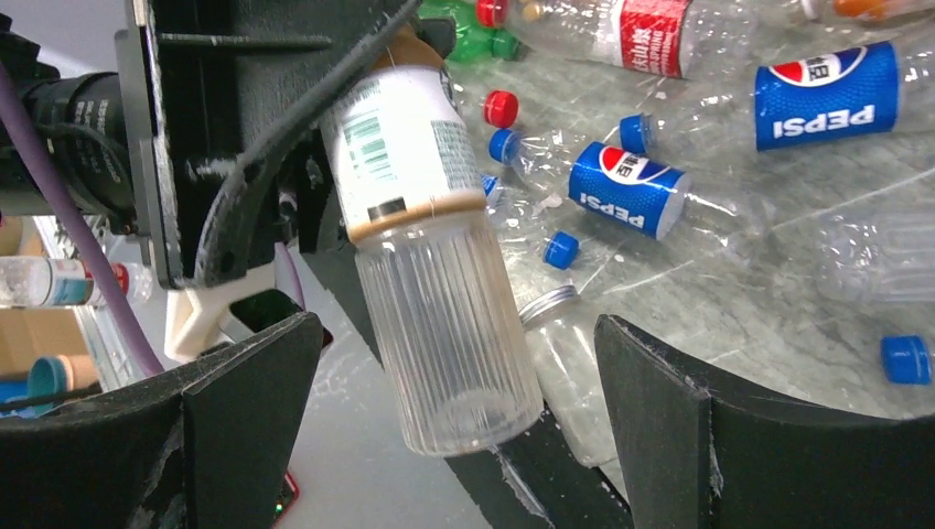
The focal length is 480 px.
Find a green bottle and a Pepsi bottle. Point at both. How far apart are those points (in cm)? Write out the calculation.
Green bottle: at (485, 43), depth ≈ 45.5 cm
Pepsi bottle: at (858, 90), depth ≈ 29.5 cm
Gap across the image ≈ 25.1 cm
Depth gap = 45.5 − 29.5 = 16.0 cm
Distance = √(gap across the image² + depth gap²) = √(25.1² + 16.0²) = 29.8 cm
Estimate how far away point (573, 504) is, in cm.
40.5
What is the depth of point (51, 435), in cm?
5.5
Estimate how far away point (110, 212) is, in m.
0.192
